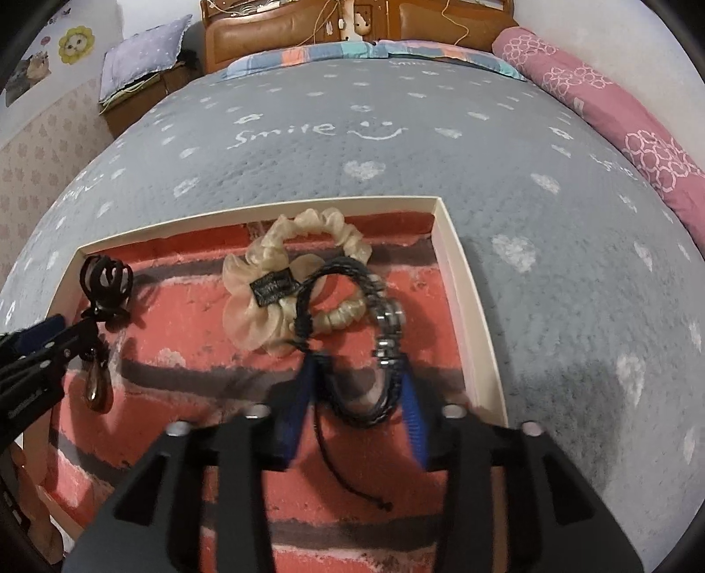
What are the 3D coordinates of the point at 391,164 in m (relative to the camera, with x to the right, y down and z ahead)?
(0.038, -0.124, 0.249)

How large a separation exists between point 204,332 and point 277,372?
5.6 cm

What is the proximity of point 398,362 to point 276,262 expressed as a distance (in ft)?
0.26

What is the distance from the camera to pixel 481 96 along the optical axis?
45.2cm

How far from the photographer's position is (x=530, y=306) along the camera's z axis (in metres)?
0.15

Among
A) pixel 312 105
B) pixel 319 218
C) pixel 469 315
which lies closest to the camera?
pixel 469 315

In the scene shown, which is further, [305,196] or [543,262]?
[305,196]

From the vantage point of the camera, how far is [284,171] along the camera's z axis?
250 millimetres

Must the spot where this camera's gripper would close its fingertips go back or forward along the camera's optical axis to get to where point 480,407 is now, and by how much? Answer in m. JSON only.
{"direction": "back", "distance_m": 0.025}

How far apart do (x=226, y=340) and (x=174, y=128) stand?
603 millimetres

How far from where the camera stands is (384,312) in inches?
4.82

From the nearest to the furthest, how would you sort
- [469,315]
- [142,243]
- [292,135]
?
[469,315] < [142,243] < [292,135]

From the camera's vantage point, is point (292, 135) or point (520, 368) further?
point (292, 135)

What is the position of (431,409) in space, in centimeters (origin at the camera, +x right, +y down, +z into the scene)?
(2.5, 3.8, 7.8)

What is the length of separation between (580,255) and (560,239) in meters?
0.02

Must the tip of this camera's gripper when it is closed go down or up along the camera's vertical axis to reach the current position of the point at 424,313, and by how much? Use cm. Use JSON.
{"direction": "up", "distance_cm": 2.3}

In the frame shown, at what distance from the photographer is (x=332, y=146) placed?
0.28m

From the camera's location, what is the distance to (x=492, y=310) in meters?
0.15

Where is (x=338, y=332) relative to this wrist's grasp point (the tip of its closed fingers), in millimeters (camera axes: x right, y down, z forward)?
(-9, -14, 14)

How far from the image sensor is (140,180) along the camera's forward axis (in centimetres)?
29.9

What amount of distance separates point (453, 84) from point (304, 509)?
80.4 centimetres

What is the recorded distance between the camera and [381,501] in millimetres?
94

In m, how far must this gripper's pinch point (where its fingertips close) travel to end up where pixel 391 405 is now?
0.03

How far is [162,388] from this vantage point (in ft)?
0.41

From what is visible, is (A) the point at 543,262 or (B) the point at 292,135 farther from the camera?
(B) the point at 292,135

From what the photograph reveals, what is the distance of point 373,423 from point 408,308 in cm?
6.6

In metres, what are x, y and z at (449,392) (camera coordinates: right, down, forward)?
(0.048, 0.051, 0.122)
